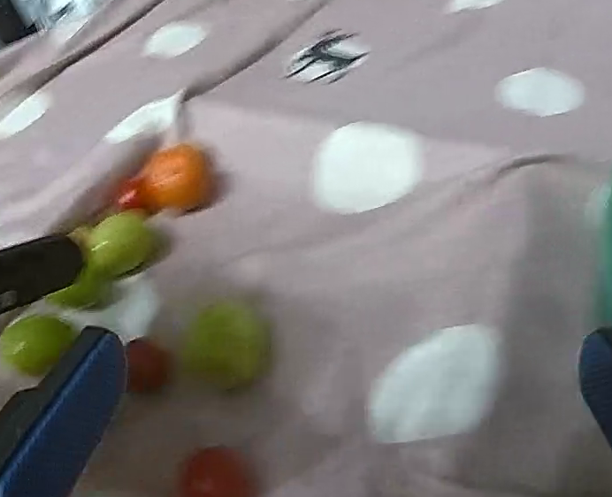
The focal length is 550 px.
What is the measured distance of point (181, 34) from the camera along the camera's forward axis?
55.5 centimetres

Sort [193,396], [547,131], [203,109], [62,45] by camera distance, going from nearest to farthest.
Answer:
1. [193,396]
2. [547,131]
3. [203,109]
4. [62,45]

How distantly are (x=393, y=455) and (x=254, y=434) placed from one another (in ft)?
0.240

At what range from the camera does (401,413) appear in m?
0.235

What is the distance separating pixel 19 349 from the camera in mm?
269

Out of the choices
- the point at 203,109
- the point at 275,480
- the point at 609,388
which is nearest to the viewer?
the point at 609,388

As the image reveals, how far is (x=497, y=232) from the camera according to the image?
0.283 metres

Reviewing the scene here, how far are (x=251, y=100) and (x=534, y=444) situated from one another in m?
0.335

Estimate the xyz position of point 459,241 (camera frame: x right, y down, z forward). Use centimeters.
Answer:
(8.6, -0.3, 29.9)

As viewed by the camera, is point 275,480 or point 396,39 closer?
point 275,480

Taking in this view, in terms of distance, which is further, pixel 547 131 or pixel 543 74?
pixel 543 74

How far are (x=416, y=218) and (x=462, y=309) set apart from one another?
0.072 meters

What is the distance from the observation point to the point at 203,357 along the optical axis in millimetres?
257

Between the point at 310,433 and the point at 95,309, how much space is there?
0.158 metres

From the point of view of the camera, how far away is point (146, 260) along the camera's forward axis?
34.4cm

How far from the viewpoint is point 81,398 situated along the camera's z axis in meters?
0.095

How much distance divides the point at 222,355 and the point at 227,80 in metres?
0.289

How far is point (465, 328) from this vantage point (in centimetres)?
24.8

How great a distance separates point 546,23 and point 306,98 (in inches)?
10.27

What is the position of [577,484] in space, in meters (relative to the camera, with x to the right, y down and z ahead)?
(0.114, 0.107, 0.200)

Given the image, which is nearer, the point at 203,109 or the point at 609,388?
the point at 609,388

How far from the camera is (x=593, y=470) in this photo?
20.5 cm

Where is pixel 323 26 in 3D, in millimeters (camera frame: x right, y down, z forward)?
(15, -229, 531)
